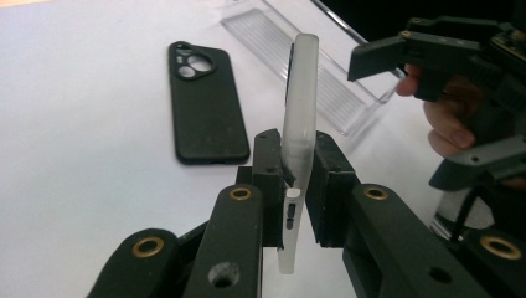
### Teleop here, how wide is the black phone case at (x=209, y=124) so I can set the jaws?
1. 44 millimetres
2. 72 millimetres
2. 72 millimetres

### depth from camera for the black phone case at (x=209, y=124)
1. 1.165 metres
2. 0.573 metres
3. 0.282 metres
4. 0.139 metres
3. 0.282 metres

